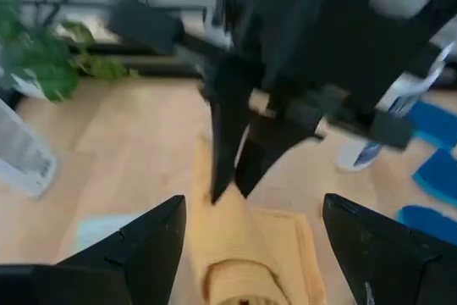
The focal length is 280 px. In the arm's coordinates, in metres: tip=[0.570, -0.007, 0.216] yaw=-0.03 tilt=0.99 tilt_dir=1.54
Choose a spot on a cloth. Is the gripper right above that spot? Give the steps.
Cloth: pixel (228, 244)
Going straight down, the gripper lands at: (247, 243)
Gap right in the picture: about -0.010 m
Gap up in the picture: about 0.000 m
Picture right, in the arm's axes = (cos(yaw), sin(yaw)) = (cos(-0.03), sin(-0.03)) = (1.000, -0.030)
Picture up, in the arm's axes = (-sin(yaw), cos(yaw)) = (0.030, 1.000)
Move = gap right * picture right + gap up * picture up = -0.010 * (1.000, -0.030) + 0.000 * (0.030, 1.000) = (-0.010, 0.000) m
Goal = tip + move = (0.570, -0.007) + (-0.010, 0.000) = (0.560, -0.007) m
Length of the move = sqrt((-0.010)^2 + 0.000^2) = 0.010 m
Lined up (within 0.02 m)? 0.010 < 0.02, so yes
